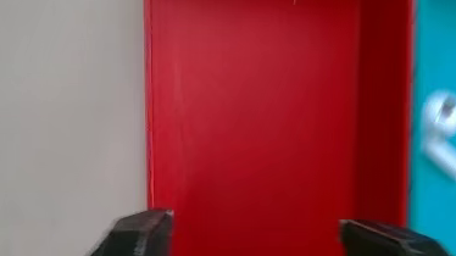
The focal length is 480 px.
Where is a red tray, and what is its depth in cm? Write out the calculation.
Pixel: (281, 17)
Endpoints: (149, 174), (408, 179)
Span in the image = √((408 - 149)² + (179 - 174)²) = 259 px
True span ≈ 8.5 cm
Depth = focal length · true span / span in the image = 480 · 8.5 / 259 = 15.8 cm
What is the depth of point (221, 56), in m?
0.162
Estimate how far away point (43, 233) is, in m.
0.147
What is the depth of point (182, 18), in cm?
15.8
